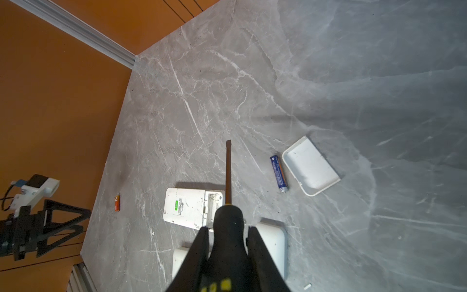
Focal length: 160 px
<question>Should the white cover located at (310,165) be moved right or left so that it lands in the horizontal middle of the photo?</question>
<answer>Left</answer>
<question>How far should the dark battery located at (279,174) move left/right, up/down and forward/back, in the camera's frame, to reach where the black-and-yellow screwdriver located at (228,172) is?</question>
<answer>Left: 0.062 m; up: 0.013 m; back: 0.054 m</answer>
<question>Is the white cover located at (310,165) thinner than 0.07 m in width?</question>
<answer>Yep</answer>
